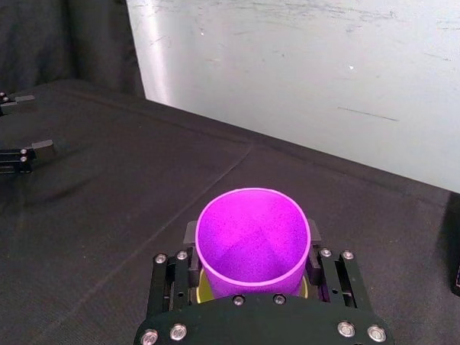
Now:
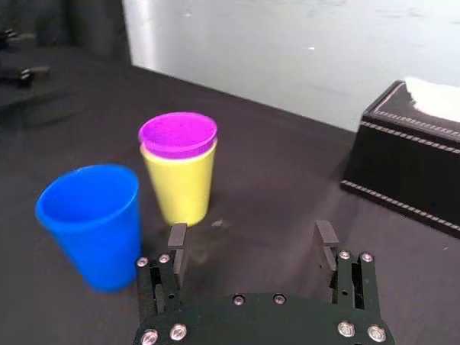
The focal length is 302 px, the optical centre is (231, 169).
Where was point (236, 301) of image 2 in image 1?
on the gripper
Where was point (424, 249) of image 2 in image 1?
out of view
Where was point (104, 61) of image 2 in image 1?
[115, 97]
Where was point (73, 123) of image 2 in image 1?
[85, 195]
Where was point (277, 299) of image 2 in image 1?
on the gripper
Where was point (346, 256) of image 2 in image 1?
on the gripper
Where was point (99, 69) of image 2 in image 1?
[110, 109]
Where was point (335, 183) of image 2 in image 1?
[443, 284]
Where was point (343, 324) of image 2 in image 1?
on the gripper
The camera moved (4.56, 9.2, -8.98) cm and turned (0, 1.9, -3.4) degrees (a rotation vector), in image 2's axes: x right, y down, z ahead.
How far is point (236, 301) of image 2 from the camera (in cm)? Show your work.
In image 1: it moves with the camera, so can't triangulate
Estimated depth ≈ 12.2 cm
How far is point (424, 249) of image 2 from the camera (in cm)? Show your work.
In image 1: out of view, so can't triangulate
Estimated depth ≈ 27.4 cm
